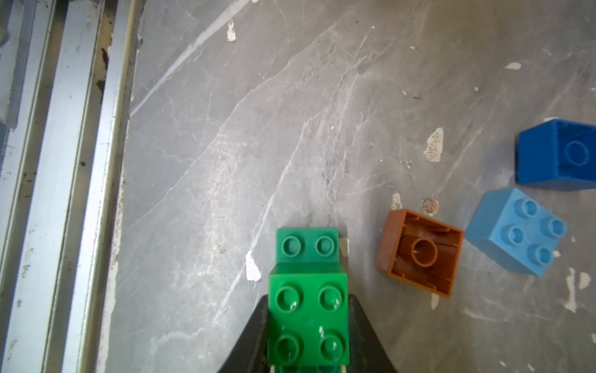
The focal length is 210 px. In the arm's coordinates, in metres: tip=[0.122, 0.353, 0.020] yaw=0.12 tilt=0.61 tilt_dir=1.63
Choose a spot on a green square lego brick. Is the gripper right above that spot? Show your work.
Green square lego brick: pixel (309, 339)
Spot straight below the gripper: (305, 307)
Offset right in the image ~ 0.000 m
Offset up in the image ~ -0.004 m
Image right, in the arm's axes = (cos(yaw), sin(yaw)) = (cos(0.12), sin(0.12)) = (0.993, 0.120)
Image up, in the arm's axes = (-sin(yaw), cos(yaw)) = (-0.120, 0.993)
Move = offset right * image right + offset up * image up = 0.000 * (0.993, 0.120) + (-0.004) * (-0.120, 0.993) = (0.000, -0.004) m
Target = tip + move = (0.122, 0.353) + (0.000, -0.004) = (0.122, 0.349) m
Distance to move = sqrt(0.000**2 + (-0.004)**2) = 0.004 m
Lined up (within 0.02 m)? 0.004 < 0.02, so yes
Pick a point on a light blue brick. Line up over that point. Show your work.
Light blue brick: pixel (514, 229)
Spot straight below the gripper: (305, 307)
Offset right in the image ~ 0.099 m
Offset up in the image ~ 0.032 m
Image right, in the arm's axes = (cos(yaw), sin(yaw)) = (cos(0.12), sin(0.12)) = (0.993, 0.120)
Image up, in the arm's axes = (-sin(yaw), cos(yaw)) = (-0.120, 0.993)
Move = offset right * image right + offset up * image up = 0.099 * (0.993, 0.120) + 0.032 * (-0.120, 0.993) = (0.094, 0.044) m
Target = tip + move = (0.122, 0.353) + (0.094, 0.044) = (0.216, 0.397) m
Distance to move = sqrt(0.094**2 + 0.044**2) = 0.104 m
Lined up before the move (within 0.02 m)? 0.104 >= 0.02, so no
